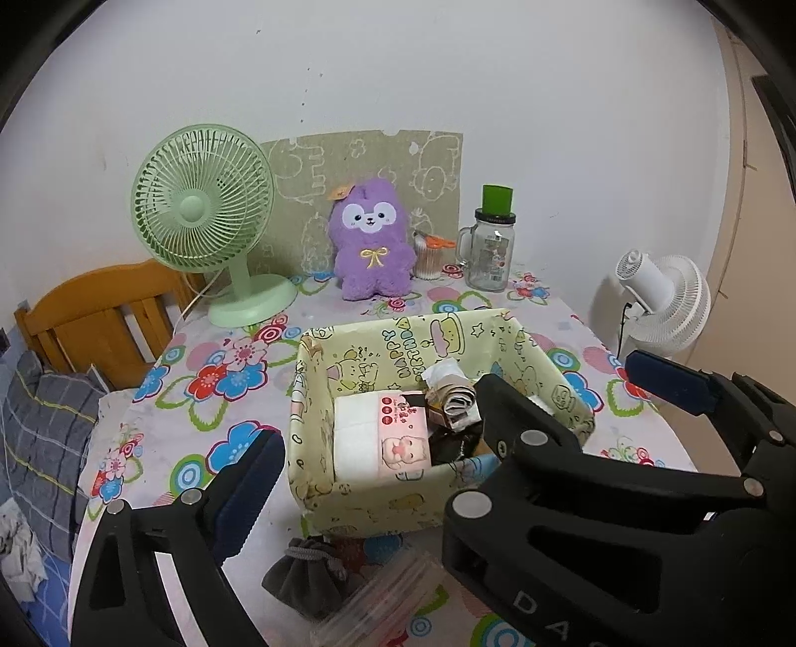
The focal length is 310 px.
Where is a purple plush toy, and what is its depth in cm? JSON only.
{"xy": [368, 223], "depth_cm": 47.0}
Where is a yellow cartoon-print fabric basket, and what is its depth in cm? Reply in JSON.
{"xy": [374, 356], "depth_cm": 27.5}
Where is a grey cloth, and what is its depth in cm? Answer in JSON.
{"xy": [311, 578], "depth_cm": 14.8}
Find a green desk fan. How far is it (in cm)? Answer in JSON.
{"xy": [203, 191], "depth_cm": 28.1}
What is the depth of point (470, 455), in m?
0.223
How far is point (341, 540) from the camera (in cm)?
19.9
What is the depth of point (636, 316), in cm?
59.9
